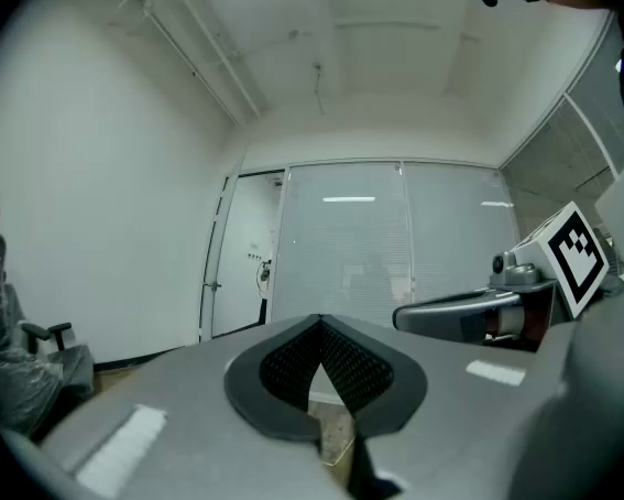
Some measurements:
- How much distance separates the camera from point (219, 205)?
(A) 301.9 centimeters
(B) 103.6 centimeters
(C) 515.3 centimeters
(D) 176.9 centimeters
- (D)
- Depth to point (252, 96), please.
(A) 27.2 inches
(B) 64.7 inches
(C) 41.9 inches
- (B)
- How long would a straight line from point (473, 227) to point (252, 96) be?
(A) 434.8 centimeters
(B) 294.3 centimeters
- (B)
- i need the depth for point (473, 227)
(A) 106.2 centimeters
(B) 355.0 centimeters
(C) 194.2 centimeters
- (A)
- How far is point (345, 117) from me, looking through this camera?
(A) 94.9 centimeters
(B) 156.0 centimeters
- (B)
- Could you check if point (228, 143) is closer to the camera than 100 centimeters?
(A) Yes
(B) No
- (B)
